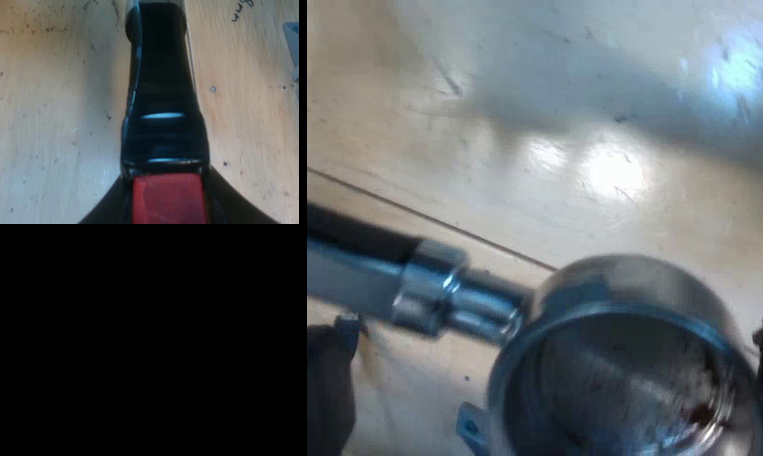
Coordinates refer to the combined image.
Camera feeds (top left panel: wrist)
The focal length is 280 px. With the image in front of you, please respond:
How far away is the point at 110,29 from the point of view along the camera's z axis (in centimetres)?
28.4

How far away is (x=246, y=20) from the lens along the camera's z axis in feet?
0.977

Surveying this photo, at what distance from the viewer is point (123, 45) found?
10.96 inches

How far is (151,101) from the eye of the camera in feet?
0.305

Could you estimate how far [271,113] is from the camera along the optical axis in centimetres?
26.4

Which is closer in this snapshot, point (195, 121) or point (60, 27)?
point (195, 121)

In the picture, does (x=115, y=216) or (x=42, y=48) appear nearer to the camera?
(x=115, y=216)

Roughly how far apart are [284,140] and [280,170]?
0.091 ft

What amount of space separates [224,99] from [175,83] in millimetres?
178

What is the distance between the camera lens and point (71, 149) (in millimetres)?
240

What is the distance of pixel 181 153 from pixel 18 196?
0.615 ft

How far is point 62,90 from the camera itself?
258 millimetres

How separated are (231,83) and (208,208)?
0.202m

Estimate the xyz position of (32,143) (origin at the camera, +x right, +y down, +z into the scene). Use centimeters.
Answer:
(-10.2, 2.0, 23.9)

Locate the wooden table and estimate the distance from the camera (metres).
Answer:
[56,116], 0.249 metres

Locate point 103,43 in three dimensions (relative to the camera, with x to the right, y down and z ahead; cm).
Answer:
(-4.8, -7.4, 27.8)

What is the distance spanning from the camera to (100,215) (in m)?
0.079

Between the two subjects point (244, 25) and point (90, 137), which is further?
point (244, 25)
